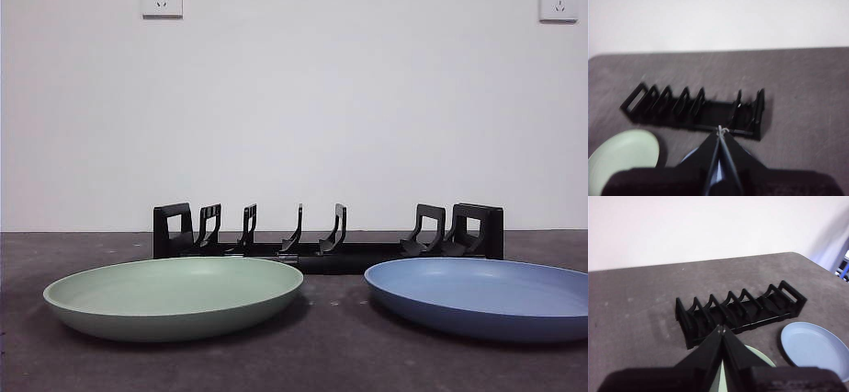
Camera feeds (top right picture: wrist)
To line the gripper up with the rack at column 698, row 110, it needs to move 7 centimetres to the left.
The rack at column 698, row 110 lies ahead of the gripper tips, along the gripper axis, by 39 centimetres.
